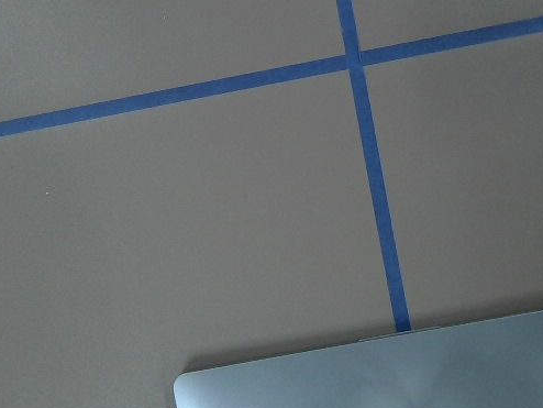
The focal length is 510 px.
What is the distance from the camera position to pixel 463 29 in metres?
0.338

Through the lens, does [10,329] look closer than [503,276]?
No

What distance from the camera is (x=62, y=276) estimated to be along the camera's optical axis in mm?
364

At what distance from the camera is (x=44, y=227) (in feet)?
1.194

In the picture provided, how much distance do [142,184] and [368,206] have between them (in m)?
0.157

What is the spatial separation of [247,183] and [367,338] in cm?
13.4

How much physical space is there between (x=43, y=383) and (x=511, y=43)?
0.400 meters

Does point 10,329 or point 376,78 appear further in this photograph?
point 10,329

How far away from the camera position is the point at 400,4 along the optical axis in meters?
0.340

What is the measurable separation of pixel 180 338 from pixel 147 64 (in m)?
0.192

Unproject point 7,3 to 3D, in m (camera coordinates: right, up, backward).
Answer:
(-0.187, 0.141, -0.362)

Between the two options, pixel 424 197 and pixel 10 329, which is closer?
pixel 424 197

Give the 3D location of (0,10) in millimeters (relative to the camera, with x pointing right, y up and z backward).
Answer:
(-192, 137, -362)

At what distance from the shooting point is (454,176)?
1.118 ft

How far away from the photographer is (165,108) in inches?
13.97

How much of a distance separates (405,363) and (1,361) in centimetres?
28.3

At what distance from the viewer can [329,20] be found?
1.129 feet

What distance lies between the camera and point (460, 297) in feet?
1.124

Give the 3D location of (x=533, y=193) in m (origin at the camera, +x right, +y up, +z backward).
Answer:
(0.175, 0.007, -0.337)

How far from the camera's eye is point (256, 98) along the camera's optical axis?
35.0 cm

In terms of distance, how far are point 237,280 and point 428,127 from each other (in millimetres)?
167
